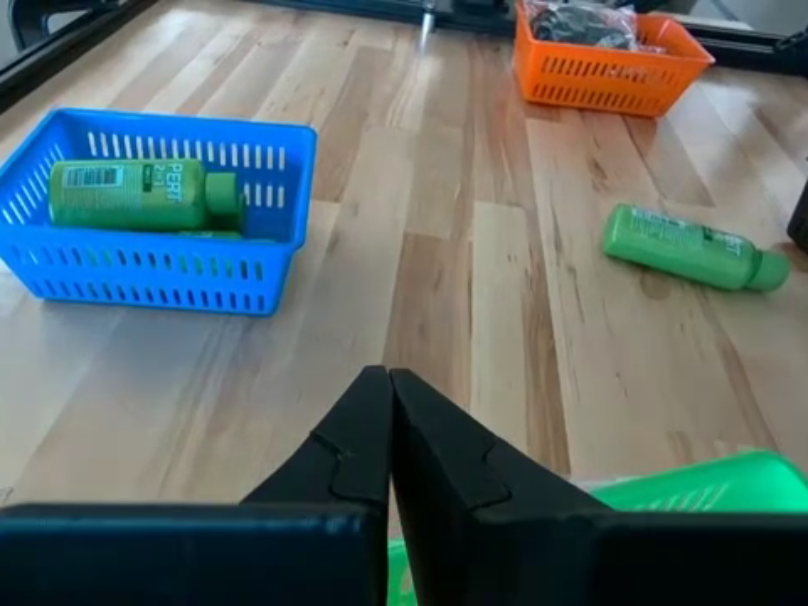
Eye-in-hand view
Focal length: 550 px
### Longest side of the green bottle @ <648, 238> — how long? (in inches)
4.1 in

### Compute the depth of the orange basket @ <571, 74> in camera coordinates. (in inches)
18.5 in

### I'm wondering whether the green bottle @ <648, 238> is less wide than 3 in.
Yes

### the blue basket @ <91, 266> vs the green bottle @ <648, 238>, which is further away
The green bottle

